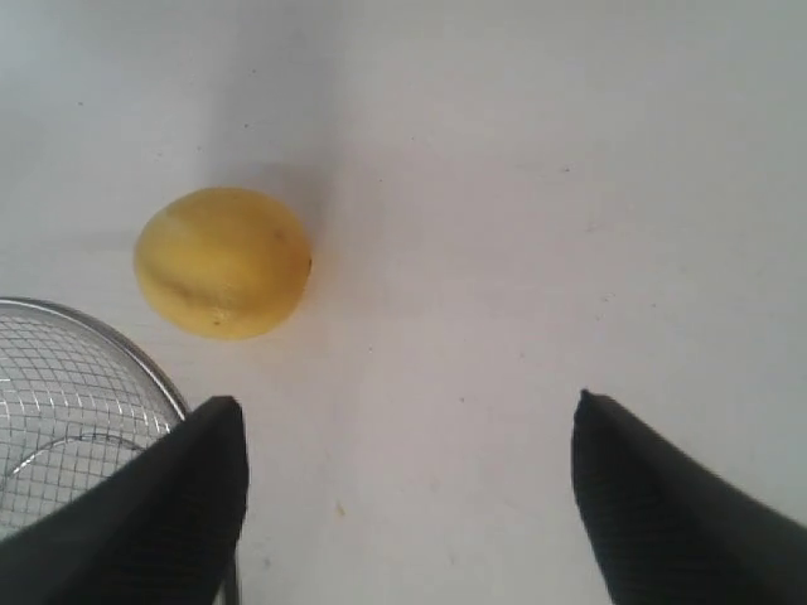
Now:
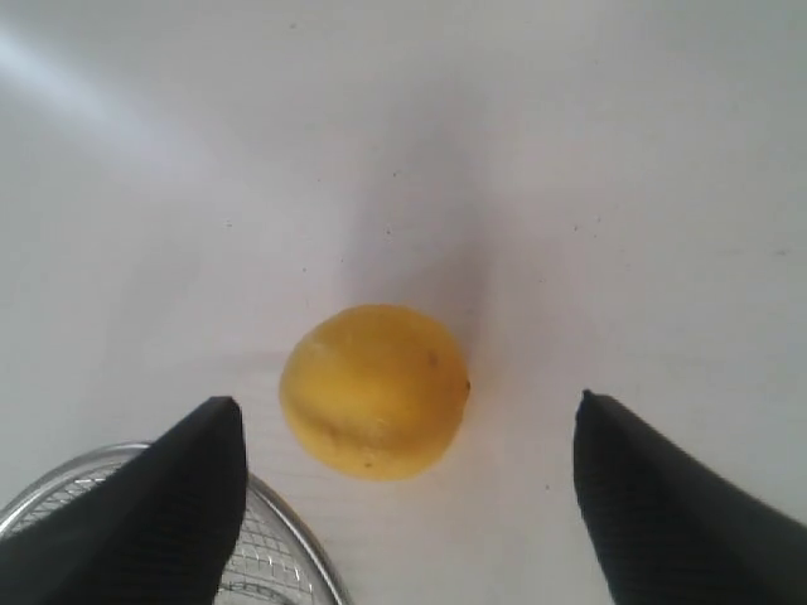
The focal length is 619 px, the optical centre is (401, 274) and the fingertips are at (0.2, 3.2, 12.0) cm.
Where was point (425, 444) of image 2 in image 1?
[270, 307]
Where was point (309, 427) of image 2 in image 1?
[162, 289]
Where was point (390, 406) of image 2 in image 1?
[238, 273]
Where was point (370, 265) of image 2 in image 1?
[225, 155]
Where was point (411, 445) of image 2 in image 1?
[257, 307]
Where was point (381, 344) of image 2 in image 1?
[233, 220]
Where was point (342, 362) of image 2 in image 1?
[195, 233]
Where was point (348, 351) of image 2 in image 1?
[201, 224]
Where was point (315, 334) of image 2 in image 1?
[169, 209]
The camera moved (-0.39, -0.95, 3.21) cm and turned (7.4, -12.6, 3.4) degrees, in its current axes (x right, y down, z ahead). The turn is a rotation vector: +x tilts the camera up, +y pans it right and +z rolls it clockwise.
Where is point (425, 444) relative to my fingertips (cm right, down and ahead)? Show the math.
In image 1: (270, 307)
Lens distortion: small
Corrected for the turn = (270, 307) rotated by (-7.4, 12.6, -3.4) degrees = (412, 391)
Shift in y = 391 - 444 = -53 px
Pixels from centre = 391 - 274 = 117 px
Depth = (focal length * move down - pixels from centre * move ahead) / shift = (619 * (-0.95) - 117 * 3.21) / (-53) = (-588.05 - 375.57) / (-53) = -963.62 / (-53) = 18.2 cm
Right of the camera = (x - centre x) * depth / focal length = (425 - 401) * 18.2 / 619 = 0.7 cm
Down from the camera = (y - centre y) * depth / focal length = (444 - 274) * 18.2 / 619 = 5.0 cm
From the fingertips = (right, down, depth) - fingertips = (0.7, 5.0, 18.2) - (0.2, 3.2, 12.0) = (0.5, 1.8, 6.2) cm
Between the fingers? no
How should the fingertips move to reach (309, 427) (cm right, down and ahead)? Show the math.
In image 1: (162, 289)
Lens distortion: small
Corrected for the turn = (162, 289) rotated by (-7.4, 12.6, -3.4) degrees = (310, 376)
Shift in y = 376 - 427 = -51 px
Pixels from centre = 376 - 274 = 102 px
Depth = (focal length * move down - pixels from centre * move ahead) / shift = (619 * (-0.95) - 102 * 3.21) / (-51) = (-588.05 - 327.42) / (-51) = -915.47 / (-51) = 18.0 cm
Right of the camera = (x - centre x) * depth / focal length = (309 - 401) * 18.0 / 619 = -2.7 cm
Down from the camera = (y - centre y) * depth / focal length = (427 - 274) * 18.0 / 619 = 4.4 cm
From the fingertips = (right, down, depth) - fingertips = (-2.7, 4.4, 18.0) - (0.2, 3.2, 12.0) = (-2.9, 1.2, 6.0) cm
Between the fingers? no
